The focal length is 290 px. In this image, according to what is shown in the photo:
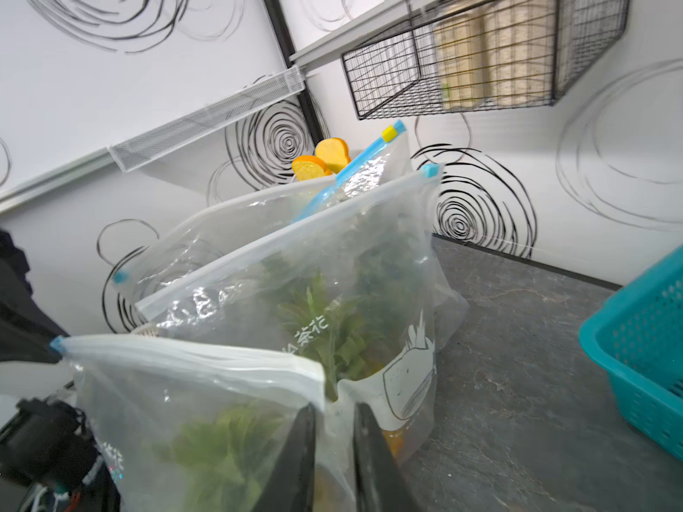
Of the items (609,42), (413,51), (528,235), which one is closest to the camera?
(609,42)

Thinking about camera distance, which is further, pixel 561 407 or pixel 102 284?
pixel 102 284

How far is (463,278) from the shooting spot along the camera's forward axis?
535mm

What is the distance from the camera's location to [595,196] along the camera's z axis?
0.42m

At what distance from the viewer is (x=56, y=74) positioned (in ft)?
1.75

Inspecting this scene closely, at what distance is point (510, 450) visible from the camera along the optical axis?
0.32 metres

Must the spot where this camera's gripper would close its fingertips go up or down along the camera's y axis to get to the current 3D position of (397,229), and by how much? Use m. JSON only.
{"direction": "up", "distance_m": 0.071}

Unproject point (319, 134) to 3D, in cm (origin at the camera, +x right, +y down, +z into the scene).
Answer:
(-6.9, -34.2, 85.7)

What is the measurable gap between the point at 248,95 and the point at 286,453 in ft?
2.60

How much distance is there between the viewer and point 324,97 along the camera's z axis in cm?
76.8

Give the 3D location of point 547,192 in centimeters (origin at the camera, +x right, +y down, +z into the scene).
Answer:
(33.1, -9.6, 46.7)

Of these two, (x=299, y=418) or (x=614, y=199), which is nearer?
(x=299, y=418)

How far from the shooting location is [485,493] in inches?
11.63

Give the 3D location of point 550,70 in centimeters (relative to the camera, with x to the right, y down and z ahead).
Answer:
(16.9, -14.0, 23.4)

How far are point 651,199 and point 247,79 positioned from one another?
0.81 m

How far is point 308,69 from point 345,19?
0.20 m

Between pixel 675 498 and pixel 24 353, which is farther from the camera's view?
pixel 675 498

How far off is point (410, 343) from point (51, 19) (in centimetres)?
81.1

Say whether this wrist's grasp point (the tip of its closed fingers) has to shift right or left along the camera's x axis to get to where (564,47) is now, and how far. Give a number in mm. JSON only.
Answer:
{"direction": "right", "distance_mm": 179}

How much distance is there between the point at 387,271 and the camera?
0.820 ft

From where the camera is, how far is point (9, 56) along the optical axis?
0.49m

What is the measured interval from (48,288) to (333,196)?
0.71 metres

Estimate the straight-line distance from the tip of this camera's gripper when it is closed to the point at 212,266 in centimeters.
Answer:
14.4

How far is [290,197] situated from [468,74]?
214mm

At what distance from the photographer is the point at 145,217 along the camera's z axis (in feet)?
2.22

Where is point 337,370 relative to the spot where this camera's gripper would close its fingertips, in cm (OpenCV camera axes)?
(-0.2, 3.9, 14.4)

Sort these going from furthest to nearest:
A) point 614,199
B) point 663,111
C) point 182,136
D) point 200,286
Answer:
point 182,136
point 614,199
point 663,111
point 200,286
